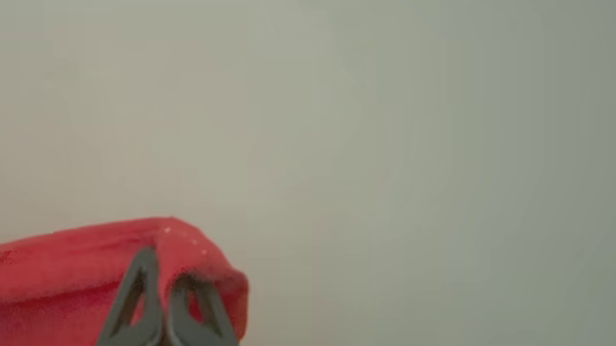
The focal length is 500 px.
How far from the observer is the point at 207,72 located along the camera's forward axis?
265 millimetres

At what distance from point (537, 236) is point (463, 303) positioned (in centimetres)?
5.1

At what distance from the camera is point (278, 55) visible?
0.266 meters

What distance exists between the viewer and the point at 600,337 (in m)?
0.311

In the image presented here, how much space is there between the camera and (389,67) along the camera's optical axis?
0.886ft

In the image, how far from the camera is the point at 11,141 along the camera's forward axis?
0.265 metres

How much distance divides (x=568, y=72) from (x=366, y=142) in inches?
3.74

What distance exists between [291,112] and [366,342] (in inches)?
5.59

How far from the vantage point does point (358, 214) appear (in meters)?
0.285

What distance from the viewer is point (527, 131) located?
0.280 metres

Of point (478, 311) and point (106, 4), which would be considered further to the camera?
point (478, 311)

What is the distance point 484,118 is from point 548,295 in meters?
0.108

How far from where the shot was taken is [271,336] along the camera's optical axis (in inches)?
11.62

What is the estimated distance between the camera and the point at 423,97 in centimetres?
27.4

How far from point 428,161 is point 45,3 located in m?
0.220

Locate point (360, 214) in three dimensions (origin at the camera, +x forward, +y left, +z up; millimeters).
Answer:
(285, -27, -23)

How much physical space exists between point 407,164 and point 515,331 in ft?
0.387

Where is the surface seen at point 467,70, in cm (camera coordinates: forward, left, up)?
(27.2, -7.4, 4.8)

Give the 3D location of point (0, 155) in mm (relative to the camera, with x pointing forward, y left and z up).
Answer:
(267, 182, 14)
